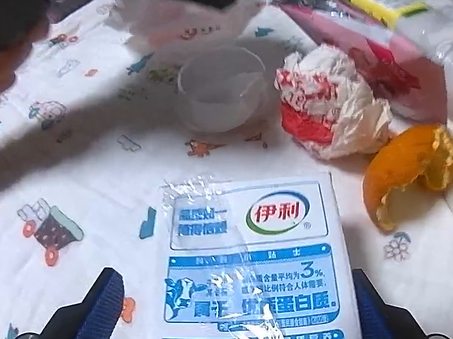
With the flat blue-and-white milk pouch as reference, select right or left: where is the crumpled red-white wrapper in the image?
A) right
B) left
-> A)
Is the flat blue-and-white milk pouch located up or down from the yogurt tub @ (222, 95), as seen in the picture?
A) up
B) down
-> B)
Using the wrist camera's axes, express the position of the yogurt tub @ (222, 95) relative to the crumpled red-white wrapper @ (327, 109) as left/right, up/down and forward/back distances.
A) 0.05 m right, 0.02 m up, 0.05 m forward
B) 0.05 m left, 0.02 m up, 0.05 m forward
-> B)
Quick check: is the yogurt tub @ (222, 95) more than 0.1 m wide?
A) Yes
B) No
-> B)
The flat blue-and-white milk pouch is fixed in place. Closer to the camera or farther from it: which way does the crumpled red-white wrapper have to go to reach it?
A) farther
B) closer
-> B)
